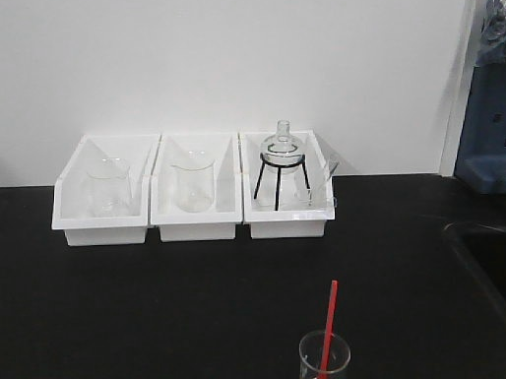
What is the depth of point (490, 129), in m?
1.009
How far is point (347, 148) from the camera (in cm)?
102.9
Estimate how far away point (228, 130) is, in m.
1.001
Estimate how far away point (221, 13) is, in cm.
90.3
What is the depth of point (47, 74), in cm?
93.3
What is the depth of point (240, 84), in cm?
96.5
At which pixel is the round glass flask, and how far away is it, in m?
(284, 154), 0.899 m
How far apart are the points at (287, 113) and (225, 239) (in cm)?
29.5
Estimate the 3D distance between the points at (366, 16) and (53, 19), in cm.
58.6
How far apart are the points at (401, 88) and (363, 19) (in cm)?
16.7
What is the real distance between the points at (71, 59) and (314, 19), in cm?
46.9
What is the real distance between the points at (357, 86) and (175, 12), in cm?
38.4
